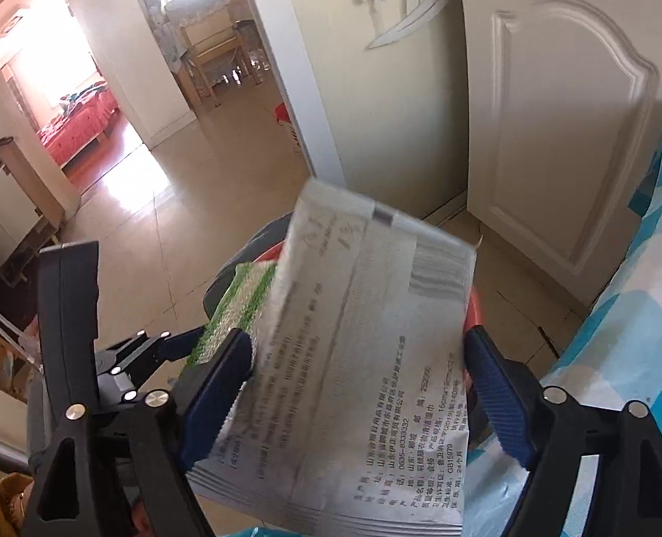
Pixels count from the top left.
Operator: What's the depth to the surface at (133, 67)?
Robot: 61 inches
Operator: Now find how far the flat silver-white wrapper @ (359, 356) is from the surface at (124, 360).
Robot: 6 inches
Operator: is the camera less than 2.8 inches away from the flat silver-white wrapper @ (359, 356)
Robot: no
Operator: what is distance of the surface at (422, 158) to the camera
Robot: 27 inches
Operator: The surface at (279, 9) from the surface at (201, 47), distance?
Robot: 79 inches
